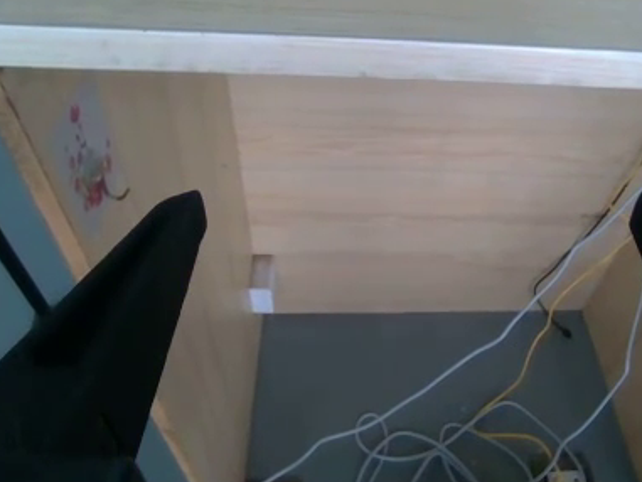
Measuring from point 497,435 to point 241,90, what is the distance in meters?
0.810

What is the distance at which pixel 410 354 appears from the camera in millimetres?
1206

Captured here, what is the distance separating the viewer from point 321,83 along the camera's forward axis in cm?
83.1

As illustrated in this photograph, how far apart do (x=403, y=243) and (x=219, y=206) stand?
42.7 cm

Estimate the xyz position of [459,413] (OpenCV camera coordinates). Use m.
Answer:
(0.282, 0.353, 1.125)

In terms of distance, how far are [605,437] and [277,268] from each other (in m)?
0.749

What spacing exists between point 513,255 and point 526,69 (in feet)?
3.150

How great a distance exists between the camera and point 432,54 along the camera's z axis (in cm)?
21.2

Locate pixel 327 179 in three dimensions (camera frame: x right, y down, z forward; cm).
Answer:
(1.4, -10.4, 96.9)

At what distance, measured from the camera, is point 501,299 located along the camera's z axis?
1.233m

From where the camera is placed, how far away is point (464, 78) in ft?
0.712

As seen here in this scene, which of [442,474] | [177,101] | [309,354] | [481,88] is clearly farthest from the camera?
[309,354]

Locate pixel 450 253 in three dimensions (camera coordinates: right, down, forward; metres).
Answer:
(0.263, 0.027, 1.115)

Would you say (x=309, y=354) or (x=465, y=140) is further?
(x=309, y=354)

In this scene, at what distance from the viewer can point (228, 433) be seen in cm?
89.0

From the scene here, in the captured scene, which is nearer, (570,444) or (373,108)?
(373,108)

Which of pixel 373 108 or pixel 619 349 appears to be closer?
pixel 373 108

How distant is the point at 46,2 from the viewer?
0.759 ft

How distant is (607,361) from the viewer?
1.144 meters

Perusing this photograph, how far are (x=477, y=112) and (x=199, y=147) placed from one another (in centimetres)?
44.2

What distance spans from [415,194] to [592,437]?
2.031ft

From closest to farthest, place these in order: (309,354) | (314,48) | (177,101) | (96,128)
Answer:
(314,48) < (96,128) < (177,101) < (309,354)

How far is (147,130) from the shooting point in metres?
0.482
